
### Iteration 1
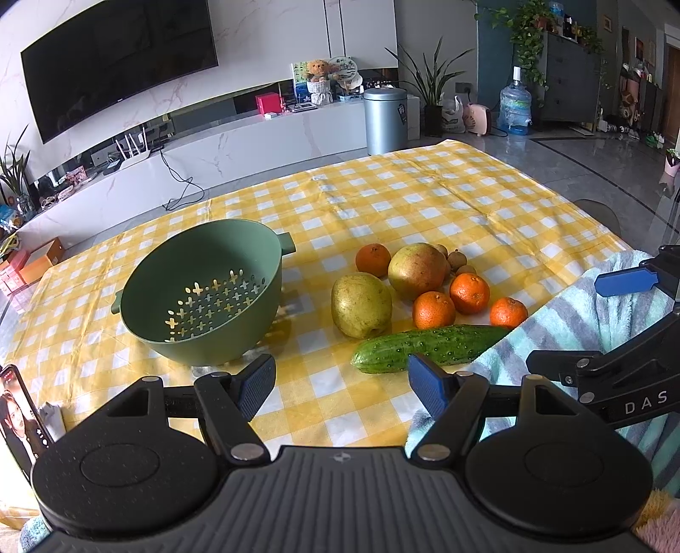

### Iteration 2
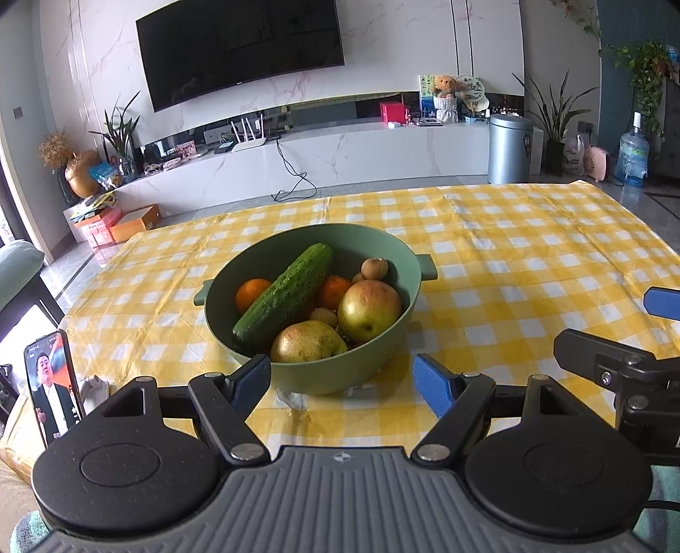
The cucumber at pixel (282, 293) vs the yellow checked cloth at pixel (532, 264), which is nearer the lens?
the cucumber
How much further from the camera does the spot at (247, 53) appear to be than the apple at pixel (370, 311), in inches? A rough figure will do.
~44 inches
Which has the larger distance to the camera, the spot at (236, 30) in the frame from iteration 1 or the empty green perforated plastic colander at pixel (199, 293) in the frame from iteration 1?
the spot at (236, 30) in the frame from iteration 1
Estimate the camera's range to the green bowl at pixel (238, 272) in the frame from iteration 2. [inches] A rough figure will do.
~13 inches
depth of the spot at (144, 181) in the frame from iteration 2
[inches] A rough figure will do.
~66 inches
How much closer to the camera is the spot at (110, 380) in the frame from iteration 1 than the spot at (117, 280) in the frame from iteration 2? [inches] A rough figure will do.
7 inches
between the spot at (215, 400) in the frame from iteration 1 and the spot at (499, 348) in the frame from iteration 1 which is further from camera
the spot at (499, 348) in the frame from iteration 1
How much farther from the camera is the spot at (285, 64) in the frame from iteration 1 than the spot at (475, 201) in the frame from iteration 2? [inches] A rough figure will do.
42 inches
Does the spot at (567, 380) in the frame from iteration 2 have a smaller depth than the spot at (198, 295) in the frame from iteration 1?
yes
